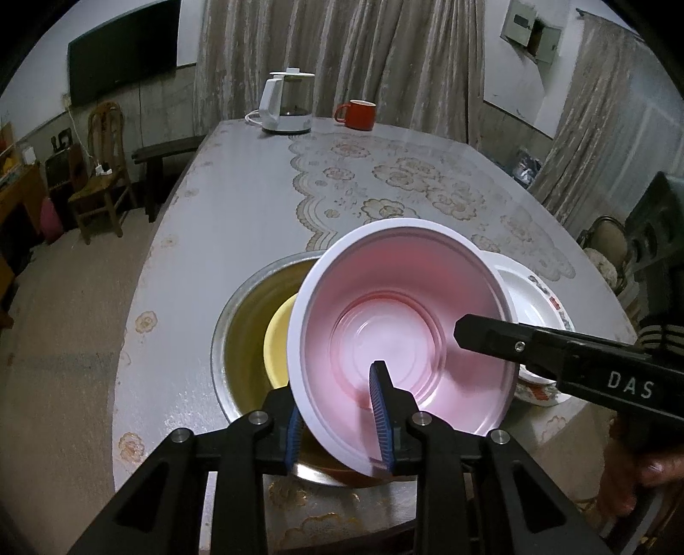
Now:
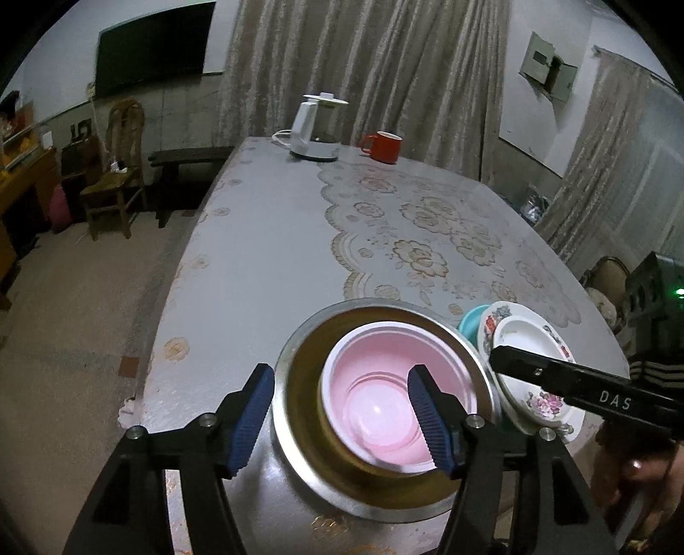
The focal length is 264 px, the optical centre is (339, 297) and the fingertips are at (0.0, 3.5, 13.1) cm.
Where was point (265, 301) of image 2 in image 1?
[228, 269]
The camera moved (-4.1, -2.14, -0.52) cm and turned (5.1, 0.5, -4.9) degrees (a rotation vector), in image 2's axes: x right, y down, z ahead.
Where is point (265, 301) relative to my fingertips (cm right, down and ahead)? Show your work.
Match in image 1: (228, 269)
Lens distortion: too large to triangulate
Estimated depth: about 26.5 cm
Right of the camera: about -7.7 cm
Down from the camera: about 0.4 cm
Offset = (right, down, depth) - fingertips = (-7.7, 0.4, 26.5) - (0.0, 3.5, 13.1) = (-7.7, -3.1, 13.4) cm
Between the fingers? no
